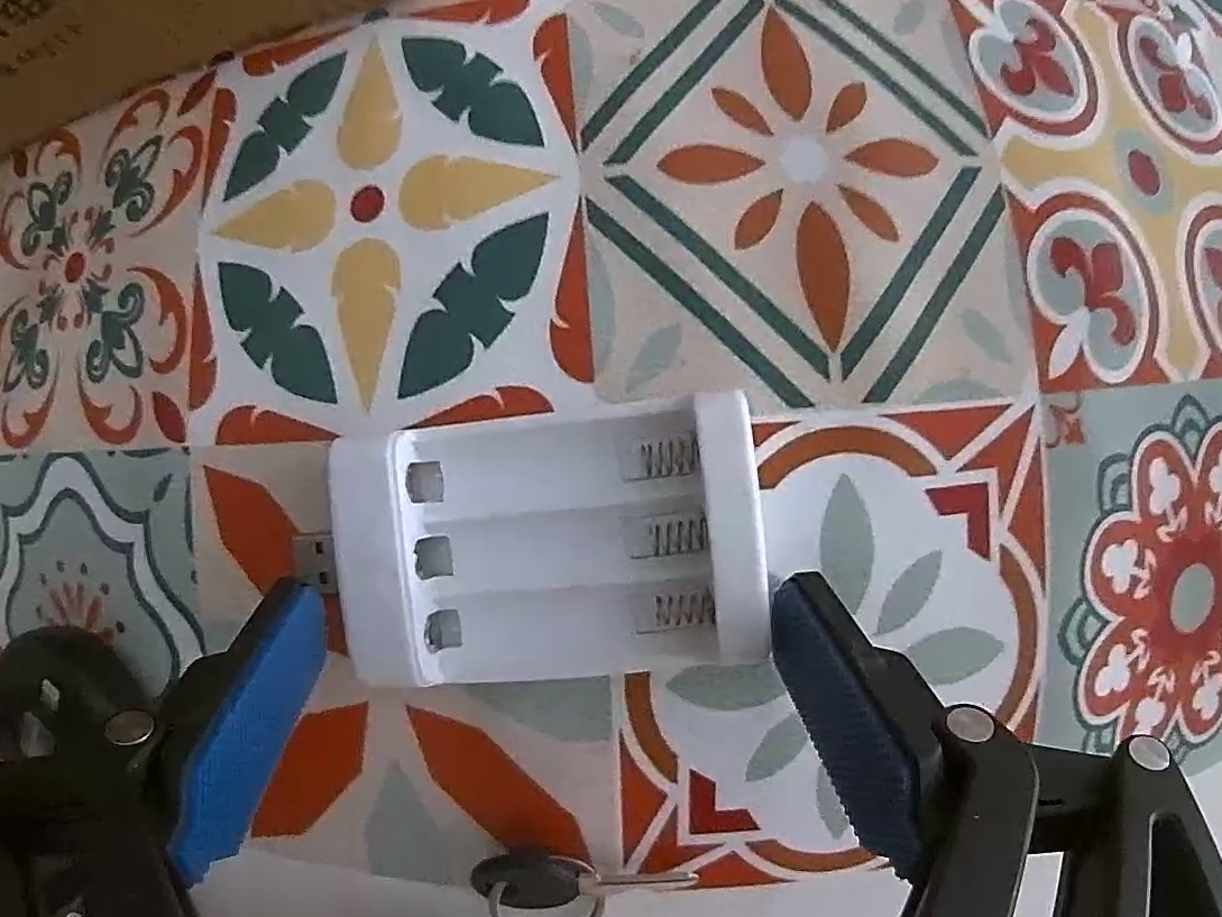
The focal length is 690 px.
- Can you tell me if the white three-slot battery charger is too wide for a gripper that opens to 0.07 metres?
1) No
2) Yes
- 1
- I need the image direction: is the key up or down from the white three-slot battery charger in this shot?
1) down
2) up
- 1
